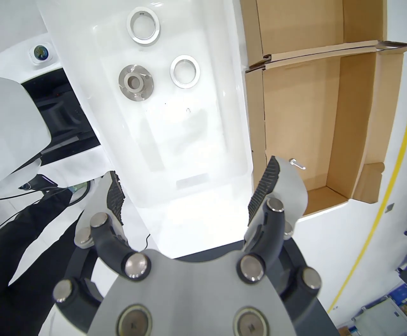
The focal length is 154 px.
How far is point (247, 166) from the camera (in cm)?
24.0
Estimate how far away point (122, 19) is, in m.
0.22
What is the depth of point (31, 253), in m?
1.33
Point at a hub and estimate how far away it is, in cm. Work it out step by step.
Location: (136, 83)
Edges: (120, 89), (151, 77)
Apparent size = √((151 - 120)² + (89 - 77)²) = 33 px
Actual size ≈ 5.6 cm
Depth = focal length × actual size / apparent size = 154 × 5.6 / 33 = 26.1 cm
